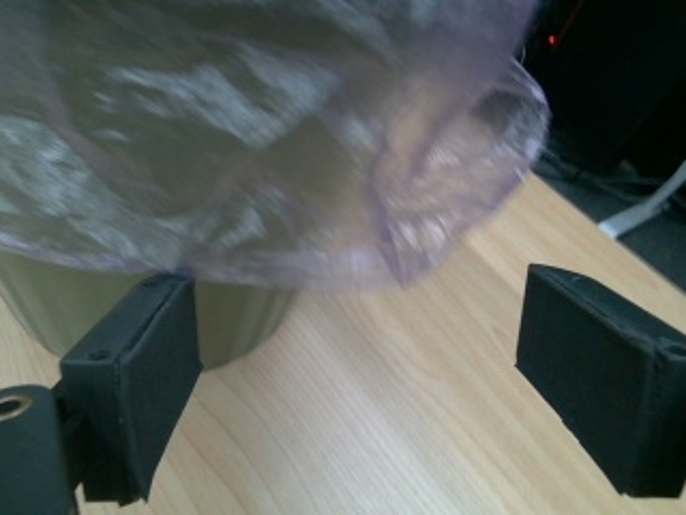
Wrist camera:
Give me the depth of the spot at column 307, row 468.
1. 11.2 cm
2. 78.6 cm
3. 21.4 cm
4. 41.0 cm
3
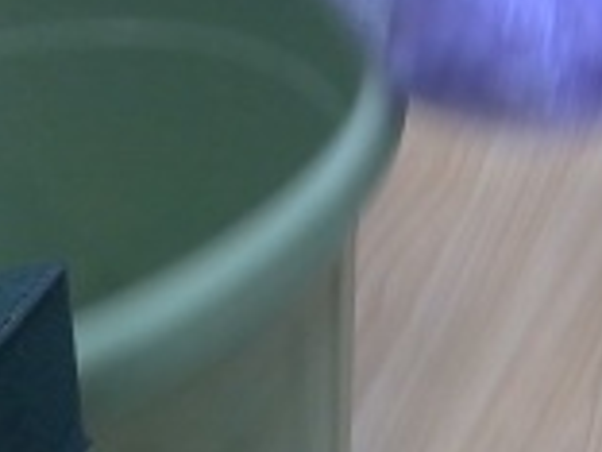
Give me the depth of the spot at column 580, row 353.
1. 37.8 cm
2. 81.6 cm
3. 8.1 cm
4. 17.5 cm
1
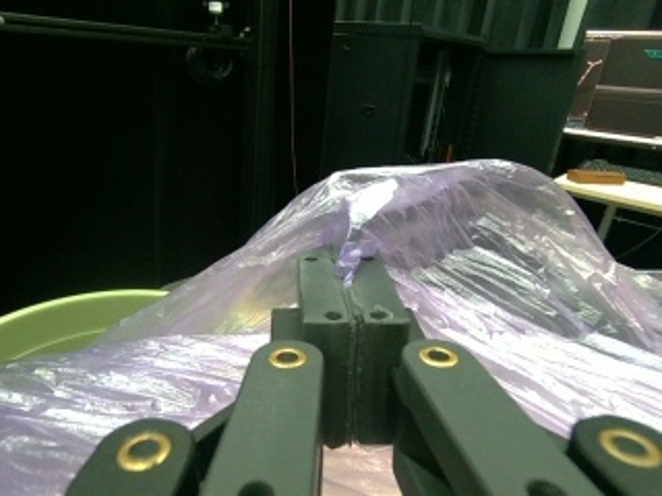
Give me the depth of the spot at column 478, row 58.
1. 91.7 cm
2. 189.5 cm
2
